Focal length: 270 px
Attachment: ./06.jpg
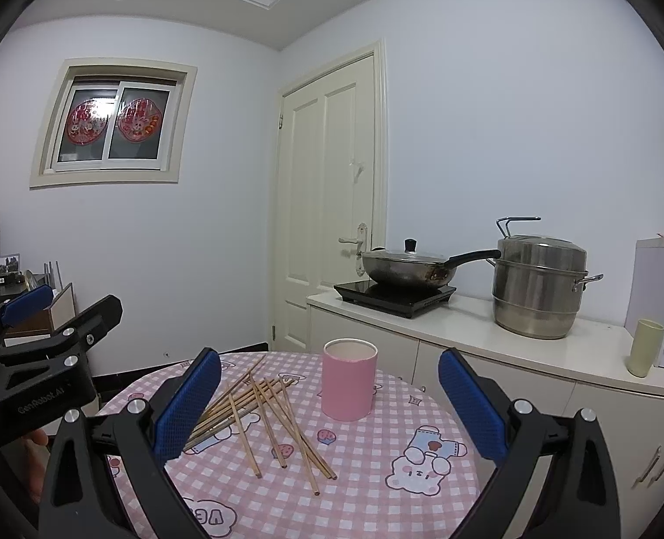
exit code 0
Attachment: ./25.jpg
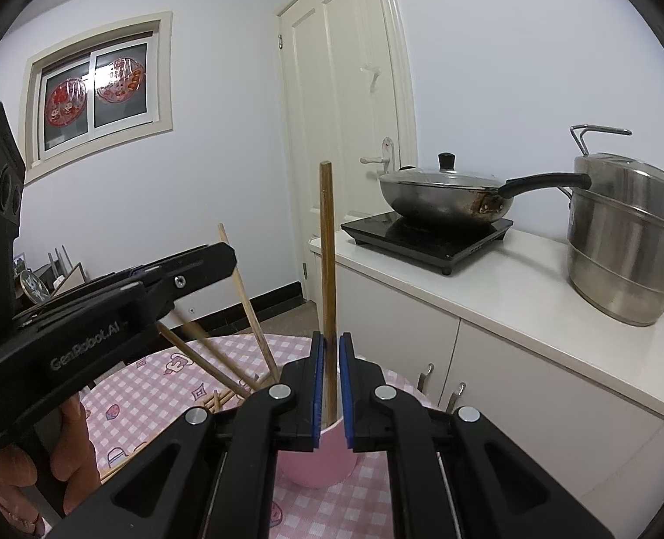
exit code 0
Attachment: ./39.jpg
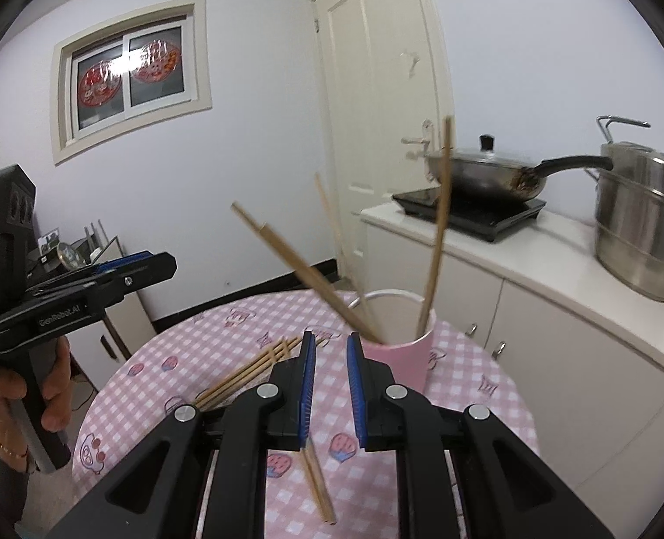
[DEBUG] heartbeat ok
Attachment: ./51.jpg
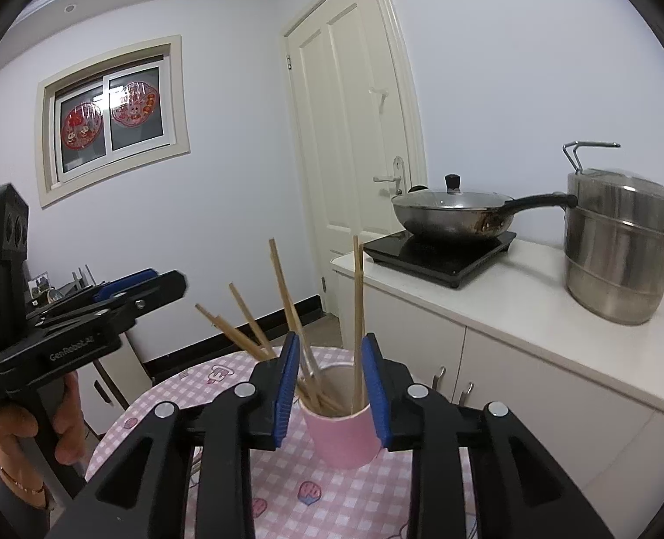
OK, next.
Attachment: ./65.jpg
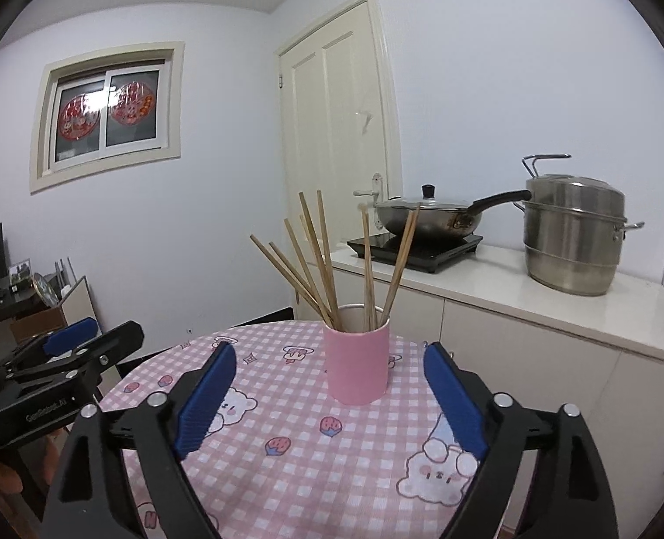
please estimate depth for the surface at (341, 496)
18.3cm.

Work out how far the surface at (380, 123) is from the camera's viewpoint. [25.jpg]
91.8cm.

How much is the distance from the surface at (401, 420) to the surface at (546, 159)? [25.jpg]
77.1cm.

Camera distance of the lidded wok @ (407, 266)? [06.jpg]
72.5cm.

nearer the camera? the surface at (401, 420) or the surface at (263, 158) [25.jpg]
The surface at (401, 420).

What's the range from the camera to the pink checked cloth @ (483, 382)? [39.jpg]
25.4cm.

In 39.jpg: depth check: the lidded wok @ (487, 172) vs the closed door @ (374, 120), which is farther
The closed door.

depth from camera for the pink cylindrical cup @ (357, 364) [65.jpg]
29.0cm.

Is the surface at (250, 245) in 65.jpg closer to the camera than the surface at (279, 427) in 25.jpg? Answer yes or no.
No.

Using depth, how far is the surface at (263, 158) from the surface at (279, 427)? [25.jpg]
165.2cm.

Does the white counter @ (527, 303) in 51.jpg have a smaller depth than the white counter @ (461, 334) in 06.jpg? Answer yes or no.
Yes.

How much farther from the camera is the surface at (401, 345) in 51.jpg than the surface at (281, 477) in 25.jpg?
34.7cm.

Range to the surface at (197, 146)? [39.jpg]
126.2cm.

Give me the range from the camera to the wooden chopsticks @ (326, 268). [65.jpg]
29.0cm.

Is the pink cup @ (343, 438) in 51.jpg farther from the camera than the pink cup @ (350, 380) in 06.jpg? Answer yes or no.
No.

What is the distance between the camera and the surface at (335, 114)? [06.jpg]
136.2cm.

